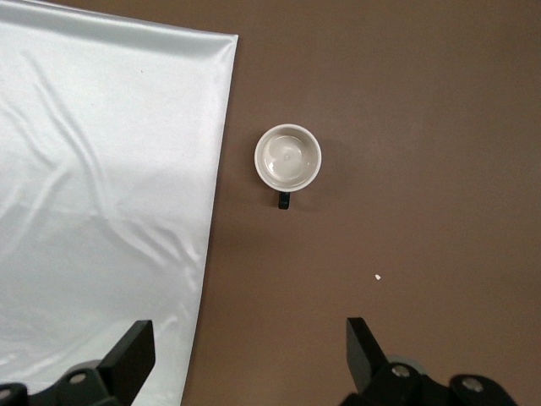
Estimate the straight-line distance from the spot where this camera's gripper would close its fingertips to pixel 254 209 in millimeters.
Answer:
404

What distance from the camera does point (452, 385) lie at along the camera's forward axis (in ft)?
0.32

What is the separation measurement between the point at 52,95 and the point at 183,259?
1.157ft

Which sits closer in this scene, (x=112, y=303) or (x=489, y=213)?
(x=489, y=213)

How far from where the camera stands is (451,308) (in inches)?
22.68

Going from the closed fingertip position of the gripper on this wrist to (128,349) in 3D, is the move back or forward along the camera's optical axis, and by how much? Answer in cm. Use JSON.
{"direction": "back", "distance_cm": 4.1}

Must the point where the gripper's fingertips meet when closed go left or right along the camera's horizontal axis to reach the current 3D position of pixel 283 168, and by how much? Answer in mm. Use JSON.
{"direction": "right", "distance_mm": 29}

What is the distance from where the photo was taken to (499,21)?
50.7 centimetres

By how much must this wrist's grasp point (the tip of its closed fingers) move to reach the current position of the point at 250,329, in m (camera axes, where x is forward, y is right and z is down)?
(0.432, -0.029, 0.168)

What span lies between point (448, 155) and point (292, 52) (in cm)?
30.6

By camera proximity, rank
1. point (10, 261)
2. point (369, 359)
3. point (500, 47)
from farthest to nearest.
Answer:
point (10, 261), point (500, 47), point (369, 359)

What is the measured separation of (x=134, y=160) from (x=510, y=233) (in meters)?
0.65

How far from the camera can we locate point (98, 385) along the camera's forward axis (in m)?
0.10

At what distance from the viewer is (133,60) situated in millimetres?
532

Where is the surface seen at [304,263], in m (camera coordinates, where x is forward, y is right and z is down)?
(0.574, 0.056, 0.104)

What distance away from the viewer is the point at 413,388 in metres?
0.10

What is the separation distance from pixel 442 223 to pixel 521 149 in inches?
6.81

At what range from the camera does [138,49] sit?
529mm

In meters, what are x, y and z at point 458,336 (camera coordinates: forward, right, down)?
(0.583, 0.335, 0.237)

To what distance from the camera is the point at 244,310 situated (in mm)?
591

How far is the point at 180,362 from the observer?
60.5 cm

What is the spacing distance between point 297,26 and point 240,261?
15.79 inches

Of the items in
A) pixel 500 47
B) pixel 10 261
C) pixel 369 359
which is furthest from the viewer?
pixel 10 261

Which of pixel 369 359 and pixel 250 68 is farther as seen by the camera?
pixel 250 68

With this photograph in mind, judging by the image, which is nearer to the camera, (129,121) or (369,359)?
(369,359)

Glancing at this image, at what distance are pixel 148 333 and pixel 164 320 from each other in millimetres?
498

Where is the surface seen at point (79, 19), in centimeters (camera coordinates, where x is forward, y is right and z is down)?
(52.4, -31.2, -30.0)
